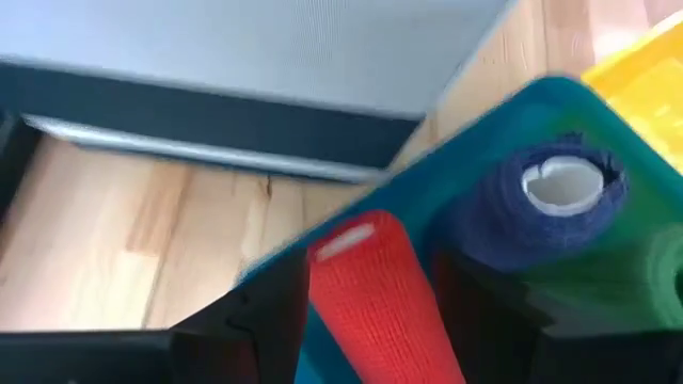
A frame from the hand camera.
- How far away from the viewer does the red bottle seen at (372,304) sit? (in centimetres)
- 12.6 cm.
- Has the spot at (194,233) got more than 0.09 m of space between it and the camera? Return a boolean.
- True
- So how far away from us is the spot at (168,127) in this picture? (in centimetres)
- 16.5 cm.
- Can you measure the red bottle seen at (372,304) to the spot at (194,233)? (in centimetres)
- 12.3 cm.
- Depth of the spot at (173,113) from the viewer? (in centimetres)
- 15.0 cm.
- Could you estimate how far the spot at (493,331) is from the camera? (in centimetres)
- 7.1 cm.
